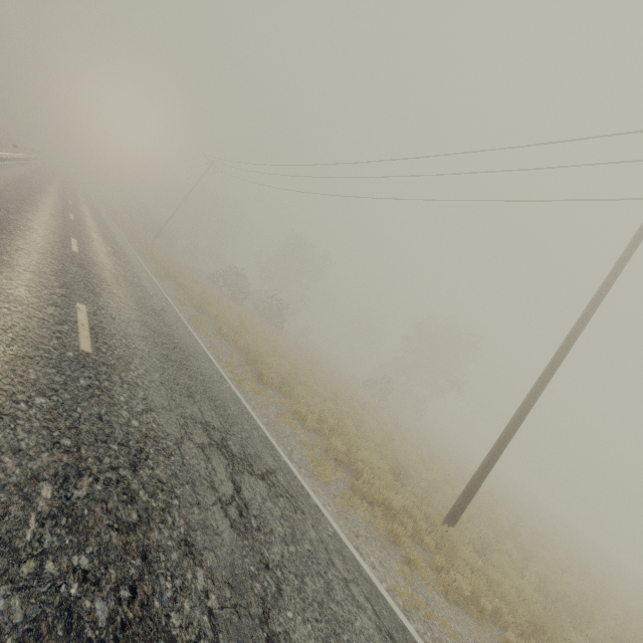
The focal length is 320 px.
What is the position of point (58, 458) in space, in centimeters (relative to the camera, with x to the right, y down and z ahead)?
(-243, 127, 298)

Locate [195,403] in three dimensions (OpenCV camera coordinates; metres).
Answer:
(-2.30, 1.50, 5.87)

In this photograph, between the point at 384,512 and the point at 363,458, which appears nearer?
the point at 384,512

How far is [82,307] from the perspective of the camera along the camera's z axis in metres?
6.55

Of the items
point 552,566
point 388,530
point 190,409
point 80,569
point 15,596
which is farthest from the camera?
point 552,566

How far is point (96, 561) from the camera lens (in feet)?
7.80

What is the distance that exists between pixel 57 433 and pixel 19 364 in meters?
1.28

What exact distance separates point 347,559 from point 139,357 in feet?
16.2

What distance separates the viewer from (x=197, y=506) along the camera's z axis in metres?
3.52

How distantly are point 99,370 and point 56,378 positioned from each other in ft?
2.59

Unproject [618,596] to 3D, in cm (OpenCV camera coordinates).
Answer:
(1401, 1297, 1517)

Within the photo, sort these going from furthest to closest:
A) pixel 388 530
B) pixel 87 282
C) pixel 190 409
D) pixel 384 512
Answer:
pixel 87 282, pixel 384 512, pixel 388 530, pixel 190 409

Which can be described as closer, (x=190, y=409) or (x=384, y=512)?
(x=190, y=409)

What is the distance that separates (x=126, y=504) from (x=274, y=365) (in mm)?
10830

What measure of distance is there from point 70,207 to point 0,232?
1493 cm

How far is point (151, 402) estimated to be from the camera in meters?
4.90

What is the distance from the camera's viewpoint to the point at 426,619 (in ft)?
15.6

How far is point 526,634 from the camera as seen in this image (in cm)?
620

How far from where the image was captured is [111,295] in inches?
335

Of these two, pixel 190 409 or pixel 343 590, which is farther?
pixel 190 409
